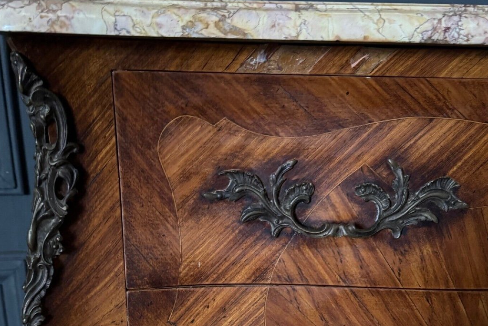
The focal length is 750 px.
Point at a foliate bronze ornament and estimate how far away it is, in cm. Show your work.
Pixel: (368, 190)
Edges: (203, 195), (466, 206)
Size in pixels = √((466 - 203)² + (206 - 195)²) = 263 px
Actual size ≈ 20.5 cm
Distance = focal length · actual size / size in pixels = 750 · 20.5 / 263 = 58.5 cm
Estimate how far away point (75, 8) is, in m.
0.514
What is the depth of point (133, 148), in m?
0.573
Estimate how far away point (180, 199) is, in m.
0.585
